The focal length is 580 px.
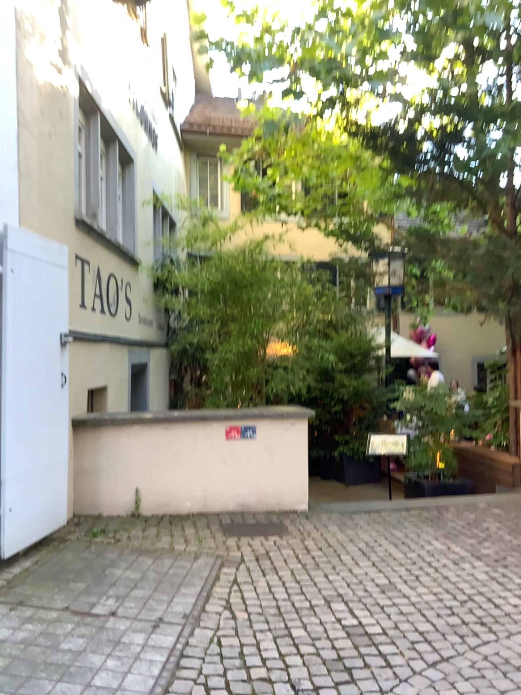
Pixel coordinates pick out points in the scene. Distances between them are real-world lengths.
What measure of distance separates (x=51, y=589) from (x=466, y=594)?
2.47 meters

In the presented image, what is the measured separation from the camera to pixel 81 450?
4.41m

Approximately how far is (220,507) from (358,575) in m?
1.51

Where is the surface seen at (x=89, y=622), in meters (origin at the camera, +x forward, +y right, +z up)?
(2.98, -0.87, -1.45)

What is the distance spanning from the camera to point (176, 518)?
4727 millimetres

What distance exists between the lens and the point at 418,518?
4953mm

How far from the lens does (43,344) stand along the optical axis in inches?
151

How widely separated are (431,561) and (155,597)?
197 centimetres

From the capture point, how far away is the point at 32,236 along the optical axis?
3.75 metres

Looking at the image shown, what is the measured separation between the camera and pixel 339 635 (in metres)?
2.97

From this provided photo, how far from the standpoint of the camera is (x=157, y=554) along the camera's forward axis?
13.1 feet

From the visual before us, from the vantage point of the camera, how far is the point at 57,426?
4.01 meters

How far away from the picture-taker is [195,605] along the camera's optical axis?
10.6 ft

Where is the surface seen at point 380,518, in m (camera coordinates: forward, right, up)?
(4.97, 1.03, -1.53)

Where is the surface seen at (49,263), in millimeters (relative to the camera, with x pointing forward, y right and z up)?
(3836, -1392, 506)

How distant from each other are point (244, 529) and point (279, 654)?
1.87 metres
